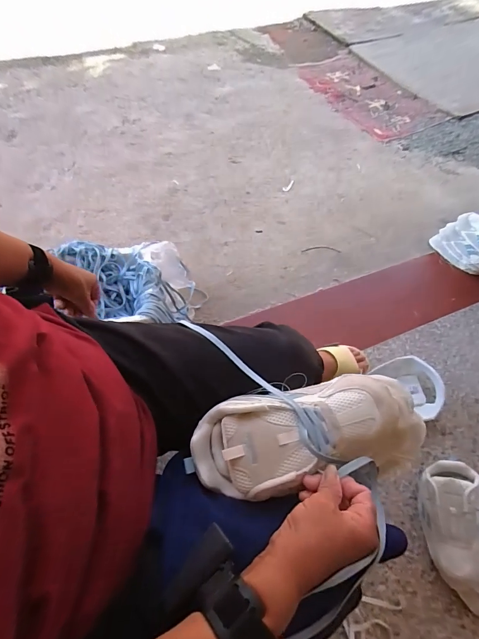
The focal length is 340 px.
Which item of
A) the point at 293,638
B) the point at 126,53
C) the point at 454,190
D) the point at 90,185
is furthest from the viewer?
the point at 126,53

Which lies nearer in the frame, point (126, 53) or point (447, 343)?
point (447, 343)

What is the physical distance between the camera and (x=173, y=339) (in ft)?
1.429

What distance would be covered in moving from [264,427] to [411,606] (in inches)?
24.42

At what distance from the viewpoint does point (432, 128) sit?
1.555 meters

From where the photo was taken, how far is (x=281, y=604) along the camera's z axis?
249mm

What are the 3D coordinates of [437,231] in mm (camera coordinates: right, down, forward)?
(649, -286, 1103)

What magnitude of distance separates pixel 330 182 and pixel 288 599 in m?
1.355

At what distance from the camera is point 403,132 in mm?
1554

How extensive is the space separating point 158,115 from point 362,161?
997 millimetres

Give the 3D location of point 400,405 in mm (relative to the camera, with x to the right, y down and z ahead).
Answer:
(182, 98, 379)

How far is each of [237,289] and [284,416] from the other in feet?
2.322

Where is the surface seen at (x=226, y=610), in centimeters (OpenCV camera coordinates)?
(-0.9, 21.4, 24.9)

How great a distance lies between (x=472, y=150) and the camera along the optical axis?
57.67 inches

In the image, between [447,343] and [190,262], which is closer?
[447,343]

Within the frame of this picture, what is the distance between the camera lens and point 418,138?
1.533 m

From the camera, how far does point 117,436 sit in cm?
33.4

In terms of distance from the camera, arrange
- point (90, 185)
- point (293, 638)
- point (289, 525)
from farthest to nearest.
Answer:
1. point (90, 185)
2. point (293, 638)
3. point (289, 525)

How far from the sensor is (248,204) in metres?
1.292

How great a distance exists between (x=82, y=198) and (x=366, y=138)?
1208 millimetres

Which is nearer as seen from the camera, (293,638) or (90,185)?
(293,638)

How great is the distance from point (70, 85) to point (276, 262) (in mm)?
1655

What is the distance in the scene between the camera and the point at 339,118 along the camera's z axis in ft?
5.360
